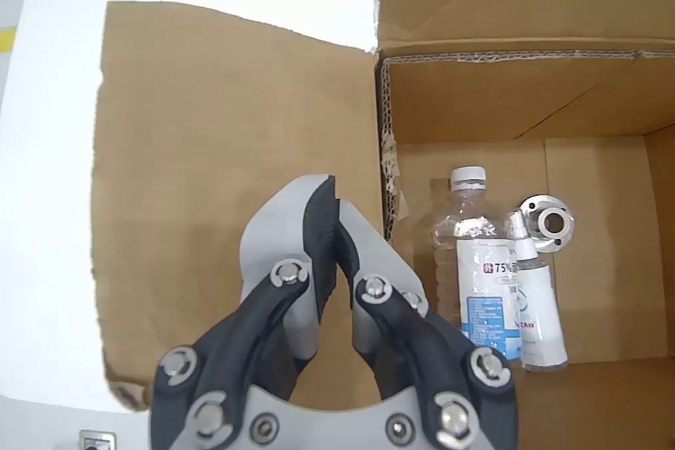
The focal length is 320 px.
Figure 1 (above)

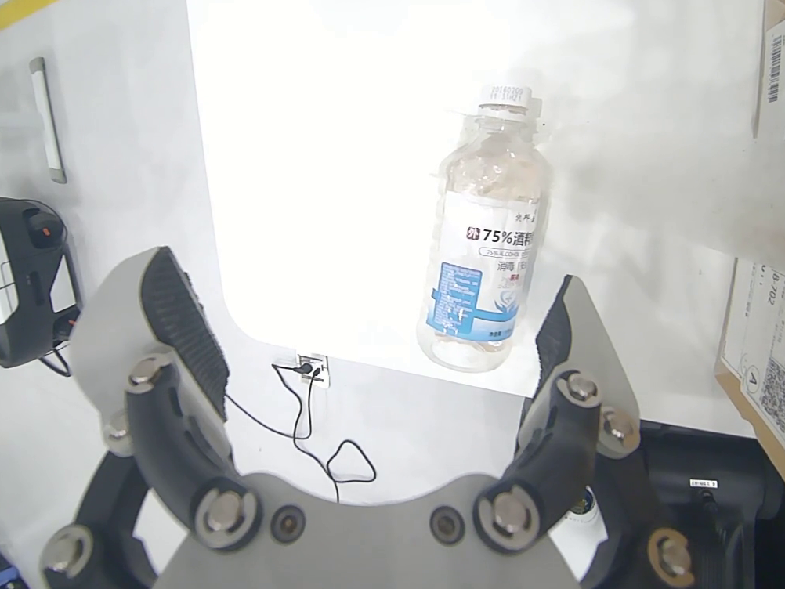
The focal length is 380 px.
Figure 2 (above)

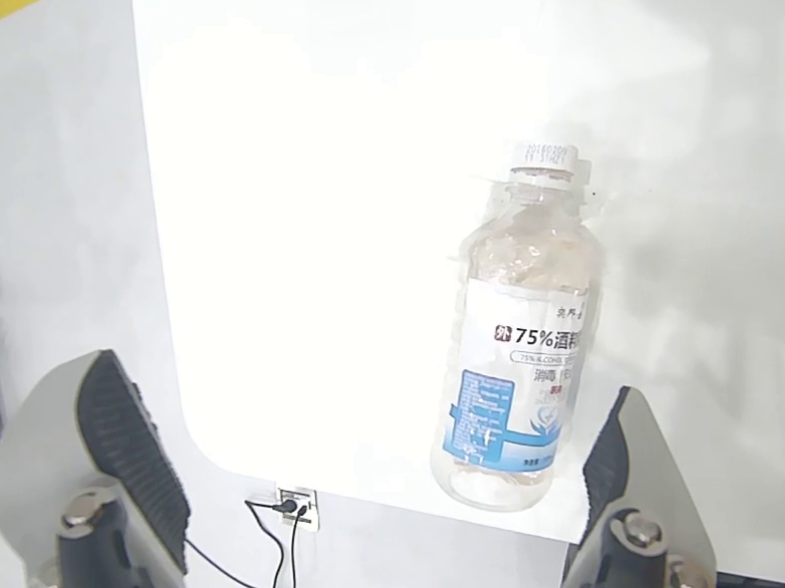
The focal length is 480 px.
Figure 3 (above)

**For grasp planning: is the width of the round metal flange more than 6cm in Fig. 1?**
No.

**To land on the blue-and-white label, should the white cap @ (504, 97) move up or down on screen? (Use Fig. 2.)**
down

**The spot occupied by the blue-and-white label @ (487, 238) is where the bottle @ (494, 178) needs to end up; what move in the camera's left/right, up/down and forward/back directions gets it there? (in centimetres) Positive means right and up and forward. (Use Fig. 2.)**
[-0.2, -3.4, +0.7]

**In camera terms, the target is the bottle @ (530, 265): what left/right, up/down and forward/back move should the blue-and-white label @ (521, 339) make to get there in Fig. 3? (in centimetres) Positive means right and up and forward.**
[+0.2, +3.3, -0.7]

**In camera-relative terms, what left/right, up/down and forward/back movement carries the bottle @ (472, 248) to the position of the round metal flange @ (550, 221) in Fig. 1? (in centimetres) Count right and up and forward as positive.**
[+9.4, +1.8, +4.6]

